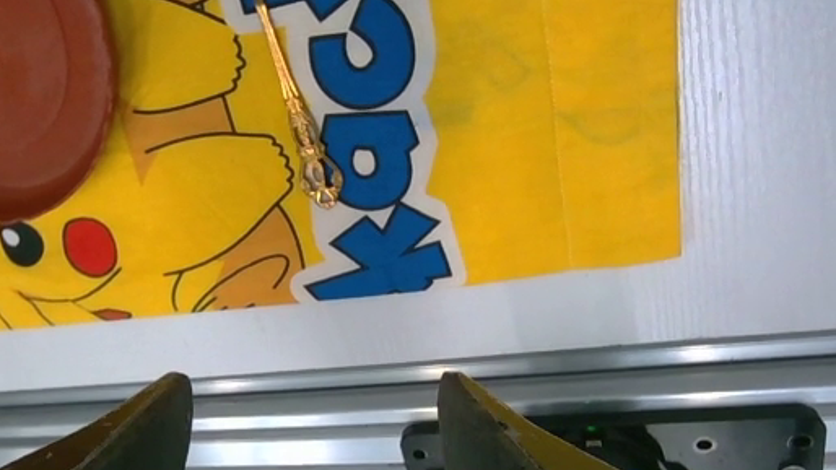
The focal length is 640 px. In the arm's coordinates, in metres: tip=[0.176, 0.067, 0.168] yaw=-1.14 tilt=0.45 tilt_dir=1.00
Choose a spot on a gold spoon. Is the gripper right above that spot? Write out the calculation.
Gold spoon: at (282, 67)
Where the gripper would land: (406, 176)
Gap right in the image: about -0.055 m
Gap up in the image: about 0.044 m
Image right, in the arm's axes = (cos(yaw), sin(yaw)) = (cos(-1.14), sin(-1.14)) = (0.418, -0.909)
Image up, in the arm's axes = (-sin(yaw), cos(yaw)) = (0.909, 0.418)
Move = gap right * image right + gap up * image up = -0.055 * (0.418, -0.909) + 0.044 * (0.909, 0.418) = (0.017, 0.068) m
Goal = tip + move = (0.176, 0.067) + (0.017, 0.068) = (0.193, 0.135) m
Length of the move = sqrt(0.017^2 + 0.068^2) = 0.070 m
Lined up (within 0.02 m)? 0.070 >= 0.02, so no
